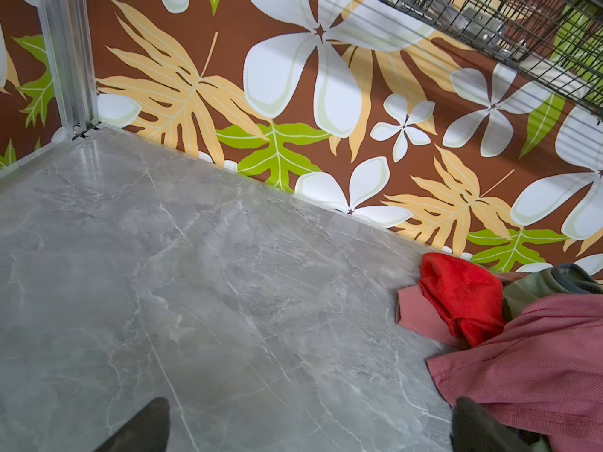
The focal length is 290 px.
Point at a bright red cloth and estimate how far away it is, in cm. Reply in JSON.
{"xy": [461, 288], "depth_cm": 40.5}
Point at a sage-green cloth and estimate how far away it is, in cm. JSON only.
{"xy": [566, 278], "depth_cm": 42.5}
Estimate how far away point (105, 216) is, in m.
0.33
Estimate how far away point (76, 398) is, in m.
0.22
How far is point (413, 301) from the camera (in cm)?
40.4
